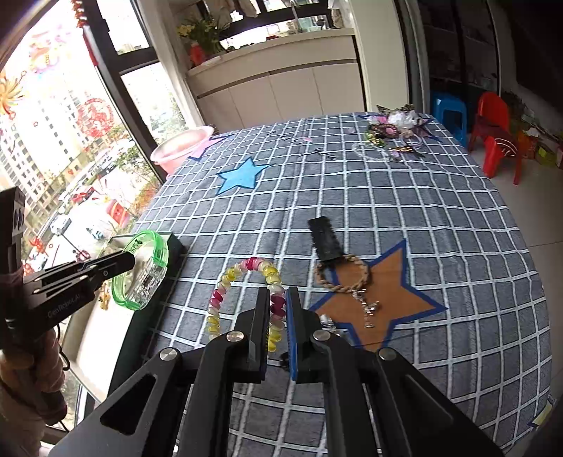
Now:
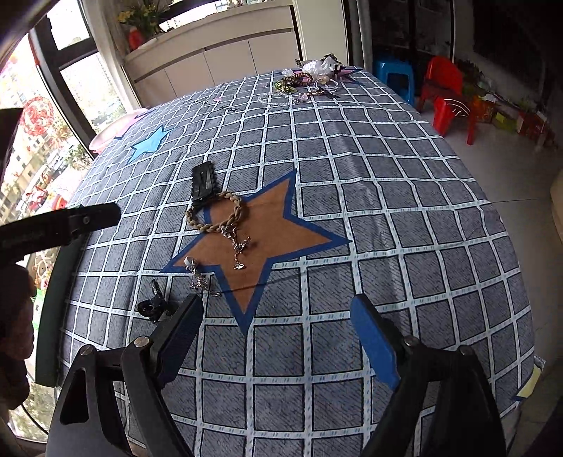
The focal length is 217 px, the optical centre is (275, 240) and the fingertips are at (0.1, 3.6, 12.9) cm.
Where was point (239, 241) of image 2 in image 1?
[368, 304]
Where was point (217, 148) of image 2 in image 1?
[328, 202]
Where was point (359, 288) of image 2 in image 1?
[450, 344]
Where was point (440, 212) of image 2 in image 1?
[503, 284]
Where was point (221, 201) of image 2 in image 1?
[345, 262]
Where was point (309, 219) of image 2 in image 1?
[419, 288]
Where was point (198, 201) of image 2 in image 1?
[327, 261]
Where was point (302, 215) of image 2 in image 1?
[414, 284]
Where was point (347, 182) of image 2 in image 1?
[444, 256]
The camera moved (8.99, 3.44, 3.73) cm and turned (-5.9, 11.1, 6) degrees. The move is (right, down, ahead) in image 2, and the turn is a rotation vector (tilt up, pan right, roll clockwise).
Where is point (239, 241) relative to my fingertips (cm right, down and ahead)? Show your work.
Match in image 1: (368, 304)
Lens distortion: too large to triangulate
Estimated depth ≈ 18.5 cm
Right of the camera = (x - centre x) · depth / focal length = (239 - 275) · 18.5 / 217 = -3.1 cm
Down from the camera = (y - centre y) · depth / focal length = (241 - 240) · 18.5 / 217 = 0.1 cm
From the fingertips = (right, down, depth) - fingertips = (-3.1, 0.1, 18.5) - (0.1, 3.6, 12.9) = (-3.2, -3.5, 5.6) cm
Between the fingers? no
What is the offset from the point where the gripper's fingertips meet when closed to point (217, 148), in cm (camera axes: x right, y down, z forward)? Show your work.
Match in image 1: (328, 202)
Lens distortion: too large to triangulate
Estimated depth ≈ 27.5 cm
Right of the camera ≈ -8.1 cm
Down from the camera ≈ -12.8 cm
From the fingertips = (right, down, depth) - fingertips = (-8.1, -12.8, 27.5) - (0.1, 3.6, 12.9) = (-8.2, -16.4, 14.6) cm
Between the fingers? no
